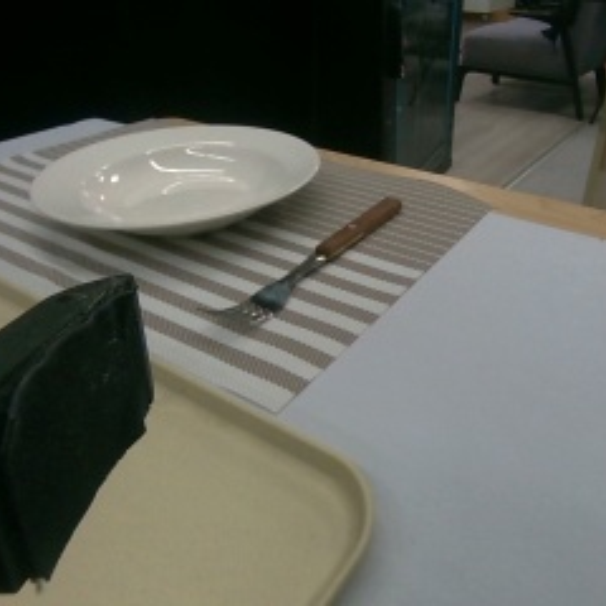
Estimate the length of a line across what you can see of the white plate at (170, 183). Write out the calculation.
Physical size: about 20.4 cm
Opposite edges: (36, 180), (309, 180)
Size in the image = 309 - 36 = 273 px
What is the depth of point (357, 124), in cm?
158.7
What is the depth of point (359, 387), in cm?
27.4
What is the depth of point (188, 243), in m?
0.40
